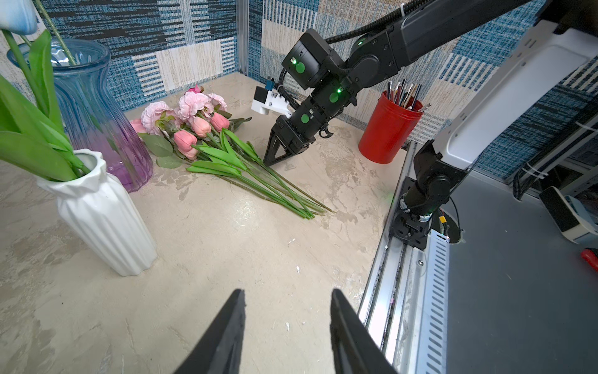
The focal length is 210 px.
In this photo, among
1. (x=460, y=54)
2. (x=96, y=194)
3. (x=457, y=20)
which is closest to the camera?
(x=96, y=194)

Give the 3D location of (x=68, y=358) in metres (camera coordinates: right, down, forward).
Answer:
(-0.259, 0.195, 0.244)

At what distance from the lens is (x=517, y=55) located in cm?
28.5

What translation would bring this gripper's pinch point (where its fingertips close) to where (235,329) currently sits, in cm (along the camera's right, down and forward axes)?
(-1.9, -0.2, -2.3)

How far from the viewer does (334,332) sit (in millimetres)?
91

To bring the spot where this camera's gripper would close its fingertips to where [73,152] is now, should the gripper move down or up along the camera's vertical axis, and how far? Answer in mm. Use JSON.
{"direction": "up", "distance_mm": 77}

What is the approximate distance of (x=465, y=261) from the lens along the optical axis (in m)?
0.421

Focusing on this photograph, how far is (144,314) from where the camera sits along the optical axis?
283mm

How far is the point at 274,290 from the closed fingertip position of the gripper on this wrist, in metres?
0.259

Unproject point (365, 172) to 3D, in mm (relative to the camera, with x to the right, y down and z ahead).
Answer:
(203, -23, 560)

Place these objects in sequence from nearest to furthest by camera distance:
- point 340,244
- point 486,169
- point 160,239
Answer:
point 160,239, point 340,244, point 486,169

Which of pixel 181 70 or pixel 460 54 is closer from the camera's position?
pixel 460 54

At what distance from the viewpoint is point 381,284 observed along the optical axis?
0.364m

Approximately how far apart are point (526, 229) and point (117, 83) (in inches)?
43.43

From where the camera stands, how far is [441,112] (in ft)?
2.044

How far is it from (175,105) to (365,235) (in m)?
0.628

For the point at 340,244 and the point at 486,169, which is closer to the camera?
the point at 340,244

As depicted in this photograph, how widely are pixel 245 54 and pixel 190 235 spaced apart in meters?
0.783

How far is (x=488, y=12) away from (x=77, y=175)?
0.493 meters

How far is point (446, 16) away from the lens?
26.5cm

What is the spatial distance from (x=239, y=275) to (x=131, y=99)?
0.600 metres

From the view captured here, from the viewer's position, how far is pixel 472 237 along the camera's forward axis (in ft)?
1.526

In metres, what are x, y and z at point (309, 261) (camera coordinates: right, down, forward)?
(0.036, 0.133, 0.370)

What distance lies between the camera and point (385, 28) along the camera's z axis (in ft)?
0.946

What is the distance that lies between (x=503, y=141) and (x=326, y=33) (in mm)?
598

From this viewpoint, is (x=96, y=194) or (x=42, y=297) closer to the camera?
(x=96, y=194)

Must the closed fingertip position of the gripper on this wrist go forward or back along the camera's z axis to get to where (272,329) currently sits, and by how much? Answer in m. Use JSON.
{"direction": "forward", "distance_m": 0.199}
